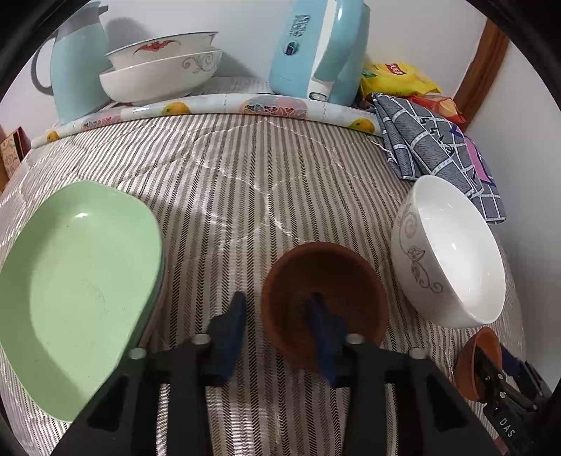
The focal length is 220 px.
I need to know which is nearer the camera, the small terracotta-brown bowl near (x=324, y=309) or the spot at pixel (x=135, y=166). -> the small terracotta-brown bowl near (x=324, y=309)
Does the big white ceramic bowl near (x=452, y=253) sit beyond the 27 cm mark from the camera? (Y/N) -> N
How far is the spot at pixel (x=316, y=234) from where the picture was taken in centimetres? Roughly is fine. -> 16 cm
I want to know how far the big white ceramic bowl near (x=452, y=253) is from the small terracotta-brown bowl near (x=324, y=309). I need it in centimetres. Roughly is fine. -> 15 cm
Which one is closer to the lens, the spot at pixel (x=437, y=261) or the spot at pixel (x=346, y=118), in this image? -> the spot at pixel (x=437, y=261)
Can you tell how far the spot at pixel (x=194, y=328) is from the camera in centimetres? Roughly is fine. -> 11 cm
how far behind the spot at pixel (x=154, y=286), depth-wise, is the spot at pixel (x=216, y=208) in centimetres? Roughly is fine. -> 7 cm
